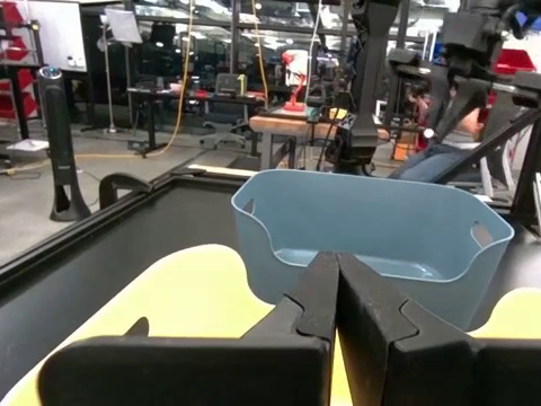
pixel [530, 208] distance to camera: 74.0 centimeters
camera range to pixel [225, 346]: 3.6 centimeters
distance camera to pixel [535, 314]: 22.4 centimeters
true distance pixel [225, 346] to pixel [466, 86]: 46.2 centimeters
